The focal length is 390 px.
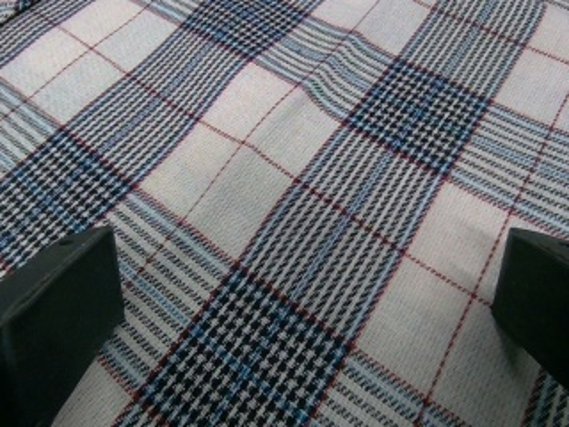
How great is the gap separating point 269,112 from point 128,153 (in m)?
0.04

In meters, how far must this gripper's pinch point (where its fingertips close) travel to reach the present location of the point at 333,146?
0.03

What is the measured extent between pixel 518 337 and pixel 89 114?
13.2 cm

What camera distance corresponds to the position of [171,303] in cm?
9.4

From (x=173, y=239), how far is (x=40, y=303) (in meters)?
0.05

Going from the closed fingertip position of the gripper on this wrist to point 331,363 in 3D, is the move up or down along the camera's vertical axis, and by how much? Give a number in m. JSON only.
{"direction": "down", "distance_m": 0.028}

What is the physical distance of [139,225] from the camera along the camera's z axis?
10.3 centimetres

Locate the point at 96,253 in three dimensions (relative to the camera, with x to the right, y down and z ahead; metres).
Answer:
(-0.035, 0.008, 0.071)

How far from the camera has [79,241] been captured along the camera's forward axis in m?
0.07

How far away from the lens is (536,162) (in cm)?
11.5

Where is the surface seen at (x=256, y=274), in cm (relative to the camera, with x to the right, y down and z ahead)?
(-0.7, 1.5, 9.8)

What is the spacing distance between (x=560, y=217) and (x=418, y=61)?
6.6 cm

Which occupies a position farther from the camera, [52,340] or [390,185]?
[390,185]

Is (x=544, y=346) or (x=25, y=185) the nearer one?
(x=544, y=346)

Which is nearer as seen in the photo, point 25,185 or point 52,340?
point 52,340

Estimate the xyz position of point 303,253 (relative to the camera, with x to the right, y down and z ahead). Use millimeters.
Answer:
(5, 10, 100)

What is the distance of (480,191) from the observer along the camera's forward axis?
0.363ft

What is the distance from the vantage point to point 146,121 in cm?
11.9

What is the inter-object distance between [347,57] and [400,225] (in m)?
0.06

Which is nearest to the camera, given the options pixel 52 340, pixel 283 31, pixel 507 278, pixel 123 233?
pixel 52 340

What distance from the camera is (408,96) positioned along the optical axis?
12.6 cm

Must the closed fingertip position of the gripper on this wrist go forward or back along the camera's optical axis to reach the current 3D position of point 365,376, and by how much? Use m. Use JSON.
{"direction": "back", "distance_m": 0.025}

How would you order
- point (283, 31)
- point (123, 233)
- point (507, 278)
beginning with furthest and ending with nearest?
point (283, 31) > point (123, 233) > point (507, 278)

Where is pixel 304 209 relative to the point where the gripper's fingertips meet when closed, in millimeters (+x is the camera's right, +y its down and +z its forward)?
(1, -8, -7)

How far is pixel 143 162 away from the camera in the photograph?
0.11 m

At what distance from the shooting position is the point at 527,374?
8.9 centimetres

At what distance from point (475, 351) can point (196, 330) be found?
6.6cm
